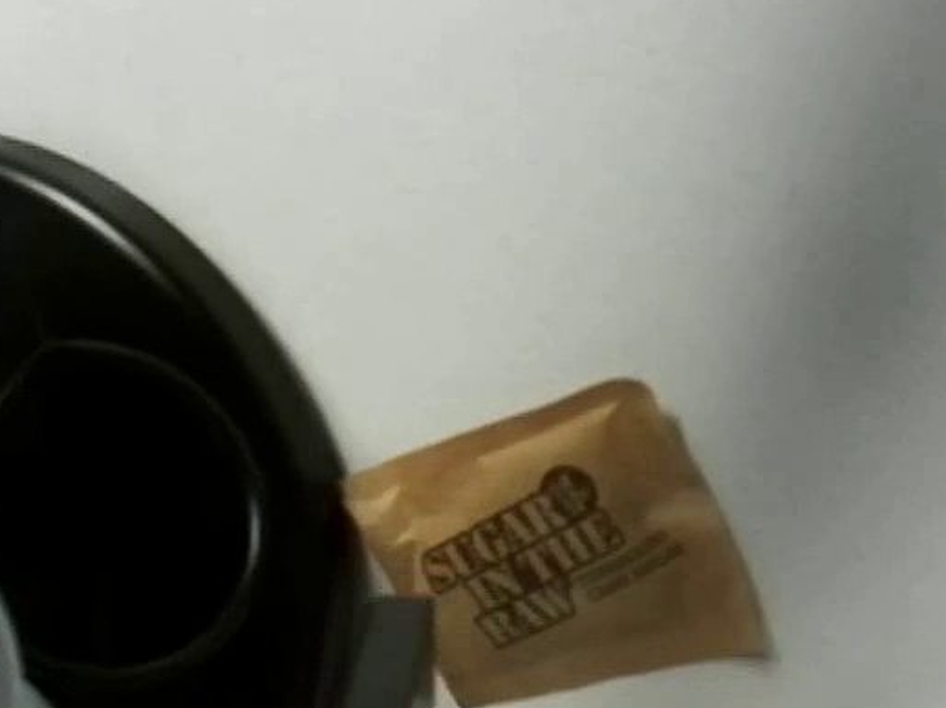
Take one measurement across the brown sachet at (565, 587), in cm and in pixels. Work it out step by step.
Physical size ≈ 4.8 cm
Endpoints: (504, 420), (599, 680)
Size in the image = √((599 − 504)² + (680 − 420)²) = 277 px
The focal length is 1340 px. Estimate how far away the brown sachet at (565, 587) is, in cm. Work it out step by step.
Depth = focal length × physical size ÷ size in the image = 1340 × 4.8 ÷ 277 = 23.2 cm
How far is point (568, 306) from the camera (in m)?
0.211
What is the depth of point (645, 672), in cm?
22.9
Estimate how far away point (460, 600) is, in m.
0.234
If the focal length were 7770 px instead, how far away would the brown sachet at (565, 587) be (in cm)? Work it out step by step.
Depth = focal length × physical size ÷ size in the image = 7770 × 4.8 ÷ 277 = 134.6 cm
